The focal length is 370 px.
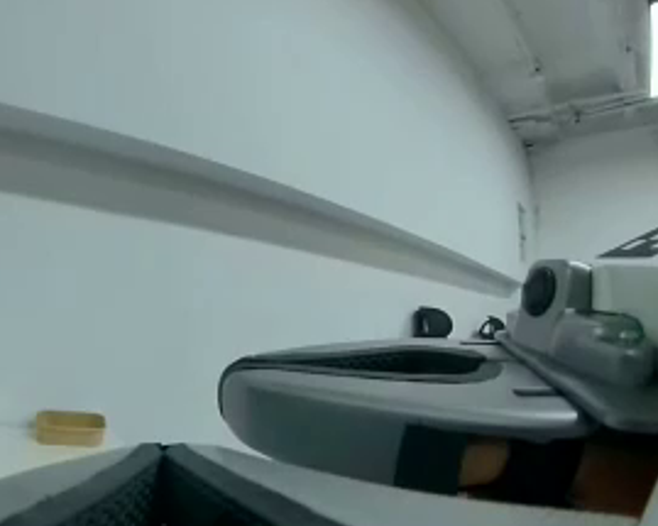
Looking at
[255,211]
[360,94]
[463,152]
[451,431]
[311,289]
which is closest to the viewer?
[451,431]

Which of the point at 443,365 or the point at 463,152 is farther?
the point at 463,152

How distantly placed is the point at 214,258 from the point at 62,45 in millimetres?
735

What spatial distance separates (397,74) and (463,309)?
162.2cm

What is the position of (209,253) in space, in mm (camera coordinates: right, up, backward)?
(-356, 31, -1093)

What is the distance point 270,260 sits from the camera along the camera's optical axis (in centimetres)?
129.7

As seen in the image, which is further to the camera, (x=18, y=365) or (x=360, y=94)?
(x=360, y=94)

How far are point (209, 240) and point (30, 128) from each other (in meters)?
0.61

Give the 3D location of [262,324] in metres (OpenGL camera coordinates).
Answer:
(-0.215, -0.209, -1.256)

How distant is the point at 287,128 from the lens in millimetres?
1189

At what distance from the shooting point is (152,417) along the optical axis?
91.3 cm

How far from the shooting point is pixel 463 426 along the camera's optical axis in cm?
8.9

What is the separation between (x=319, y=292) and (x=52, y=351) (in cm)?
101.2

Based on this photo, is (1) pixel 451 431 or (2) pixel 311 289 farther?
(2) pixel 311 289

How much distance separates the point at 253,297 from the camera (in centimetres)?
122.8

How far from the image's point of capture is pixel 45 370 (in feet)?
2.23

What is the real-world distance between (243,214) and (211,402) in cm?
62.2

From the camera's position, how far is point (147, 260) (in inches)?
36.34

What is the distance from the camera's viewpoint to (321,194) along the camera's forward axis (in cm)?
129.7

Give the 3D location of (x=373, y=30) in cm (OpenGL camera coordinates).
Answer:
(29.3, 113.1, -178.5)

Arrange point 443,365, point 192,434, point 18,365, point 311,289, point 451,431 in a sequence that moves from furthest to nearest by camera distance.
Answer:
point 311,289, point 192,434, point 18,365, point 443,365, point 451,431

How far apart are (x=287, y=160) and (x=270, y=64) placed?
33.2cm

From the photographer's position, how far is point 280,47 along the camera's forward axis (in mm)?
1206
